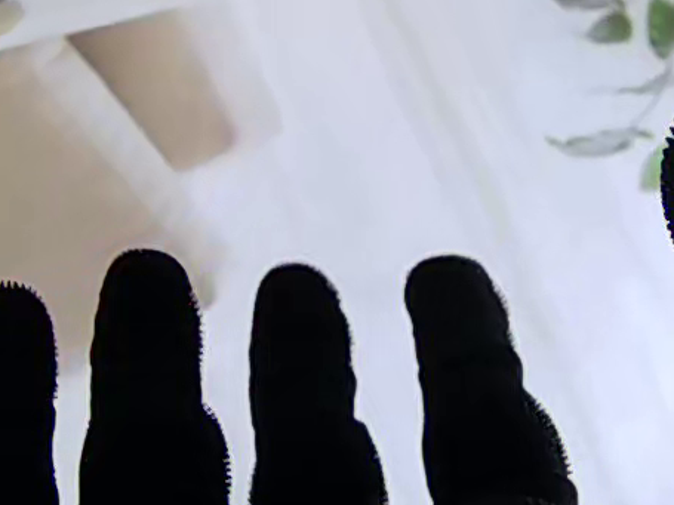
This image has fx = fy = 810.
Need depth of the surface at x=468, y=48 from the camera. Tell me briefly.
Somewhere near 78.3 cm.

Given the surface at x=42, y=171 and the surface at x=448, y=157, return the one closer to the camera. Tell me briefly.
I'd say the surface at x=42, y=171.

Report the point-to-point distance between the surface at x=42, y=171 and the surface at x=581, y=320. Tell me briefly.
roughly 55.7 cm

